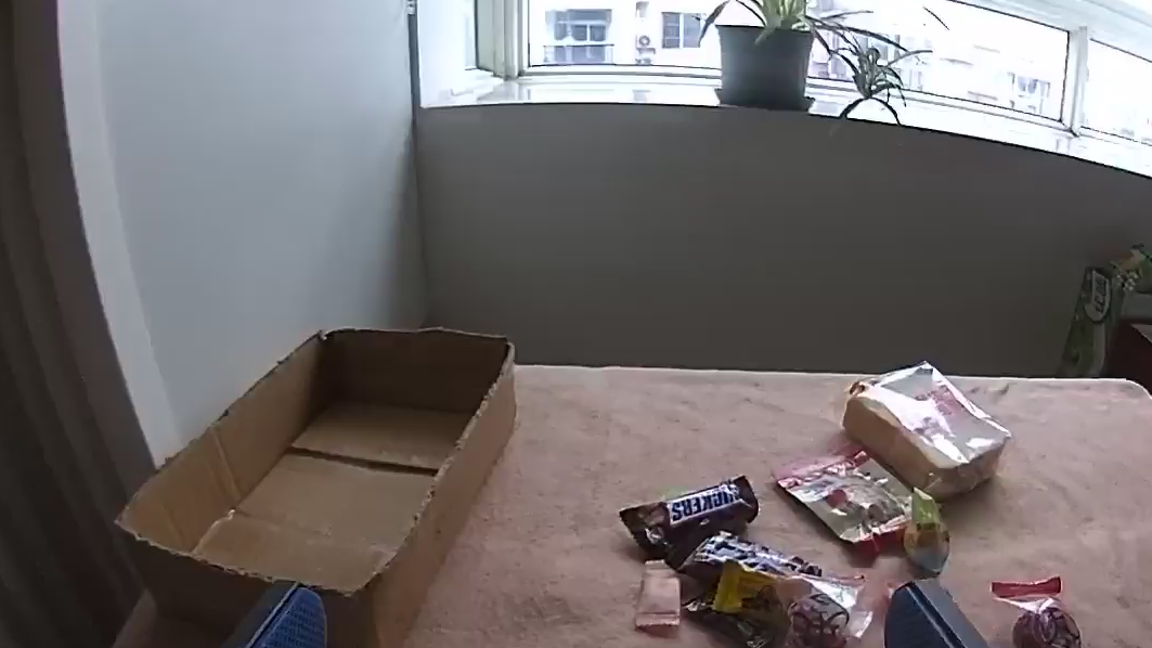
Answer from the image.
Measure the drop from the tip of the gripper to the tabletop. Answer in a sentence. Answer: The drop is 17.2 cm.
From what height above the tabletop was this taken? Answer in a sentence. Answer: The camera is at 26.6 cm.
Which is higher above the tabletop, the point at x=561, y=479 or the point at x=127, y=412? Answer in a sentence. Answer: It's the point at x=127, y=412.
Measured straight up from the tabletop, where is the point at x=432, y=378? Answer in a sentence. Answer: Its height is 2.9 cm.
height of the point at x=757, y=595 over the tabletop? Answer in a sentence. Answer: Its height is 2.0 cm.
